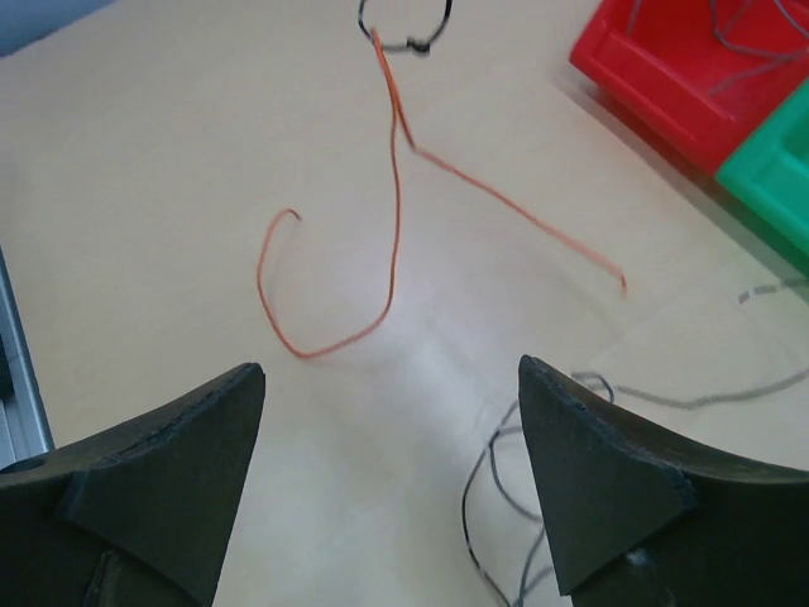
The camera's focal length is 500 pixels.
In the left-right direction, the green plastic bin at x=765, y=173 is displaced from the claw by 18.8 cm to the right.
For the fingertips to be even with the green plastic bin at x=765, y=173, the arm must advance 13.1 cm.
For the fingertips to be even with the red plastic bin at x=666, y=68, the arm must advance 20.0 cm.
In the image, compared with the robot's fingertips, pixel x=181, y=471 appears lower.
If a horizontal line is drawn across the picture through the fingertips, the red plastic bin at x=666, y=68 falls above it.
